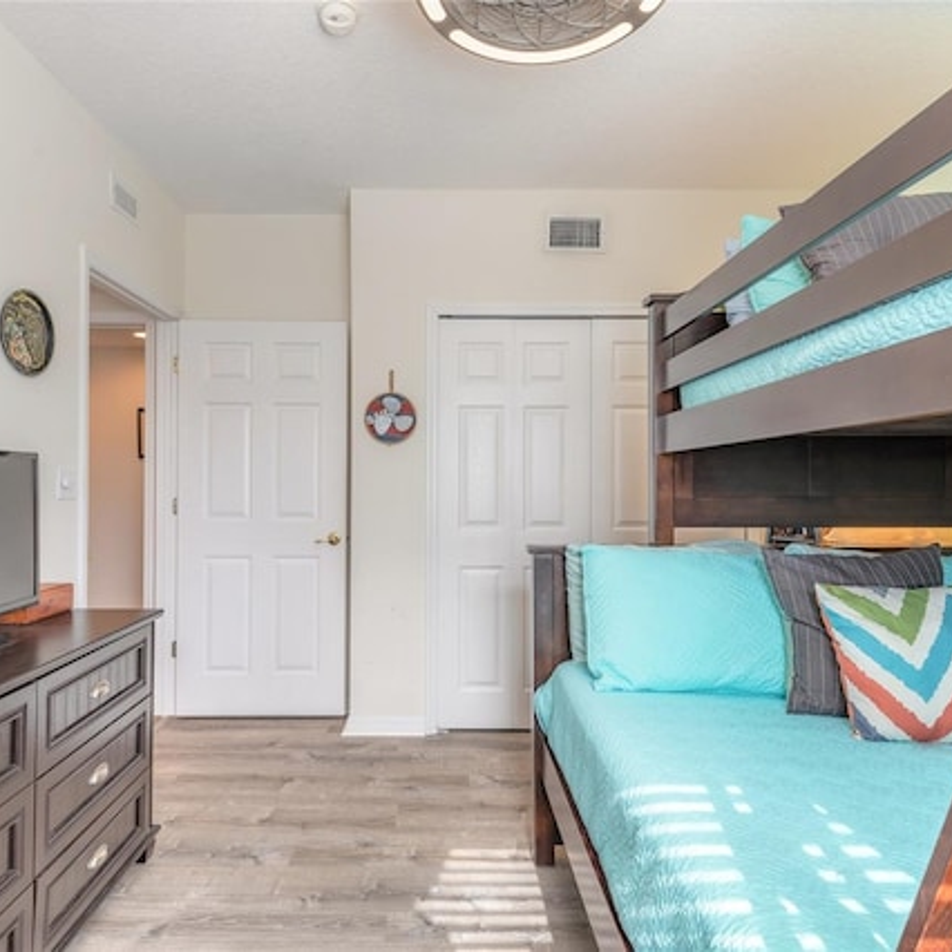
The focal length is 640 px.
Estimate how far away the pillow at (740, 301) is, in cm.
184.3
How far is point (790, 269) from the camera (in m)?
1.70
